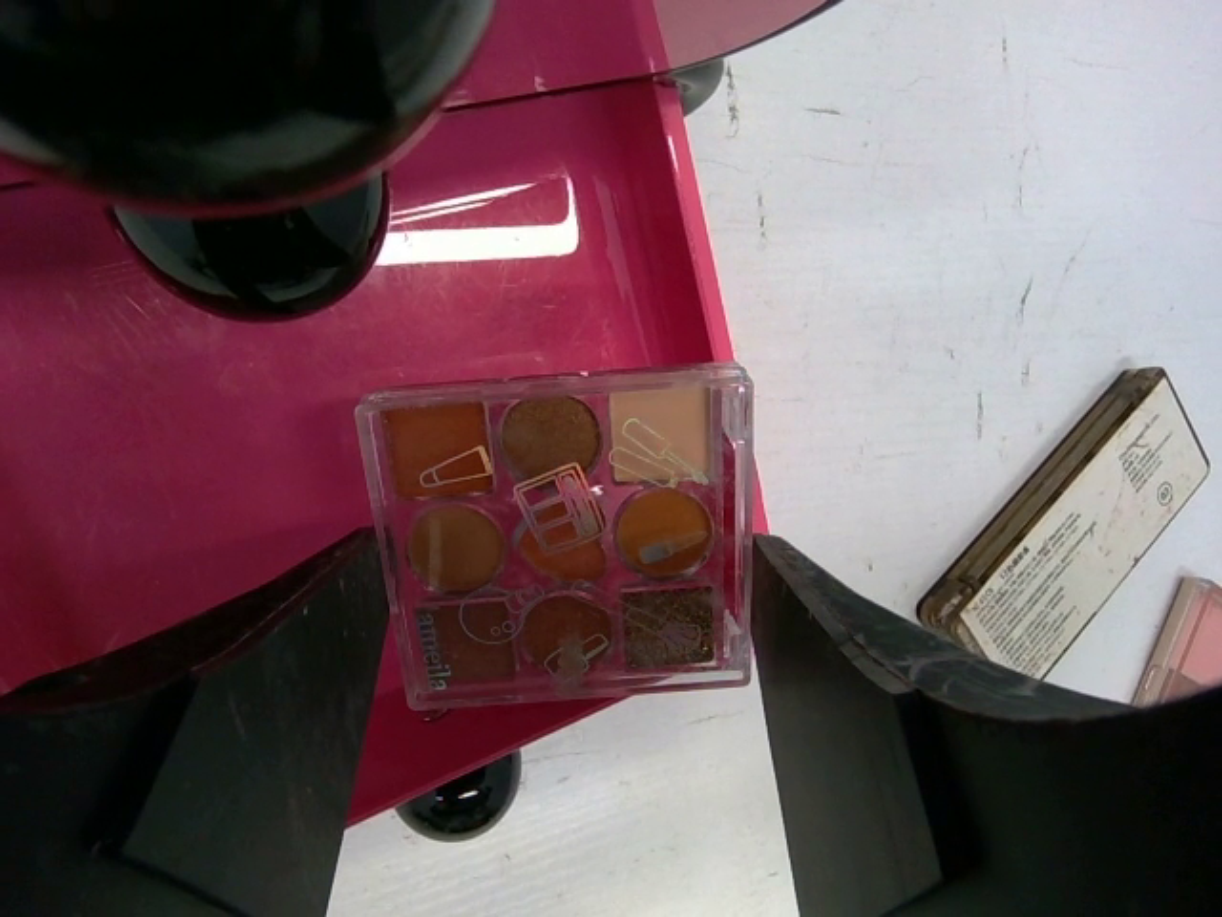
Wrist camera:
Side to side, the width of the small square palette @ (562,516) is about 69 millimetres.
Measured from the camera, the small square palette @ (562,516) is 140 millimetres away.
